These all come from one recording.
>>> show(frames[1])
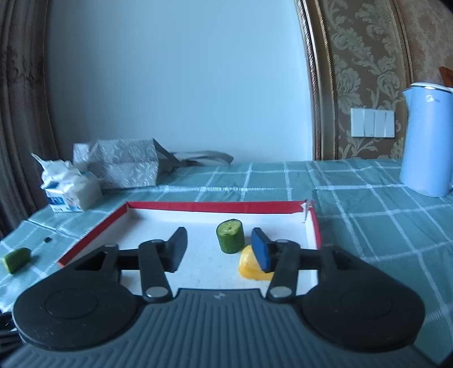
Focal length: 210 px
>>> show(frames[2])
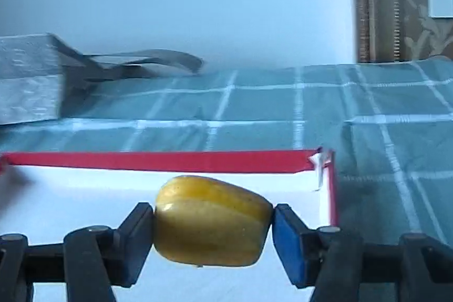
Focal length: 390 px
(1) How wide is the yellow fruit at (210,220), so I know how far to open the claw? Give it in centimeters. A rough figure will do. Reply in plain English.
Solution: Maybe 4 centimeters.
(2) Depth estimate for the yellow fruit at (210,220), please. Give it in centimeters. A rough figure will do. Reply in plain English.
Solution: Looks like 13 centimeters.
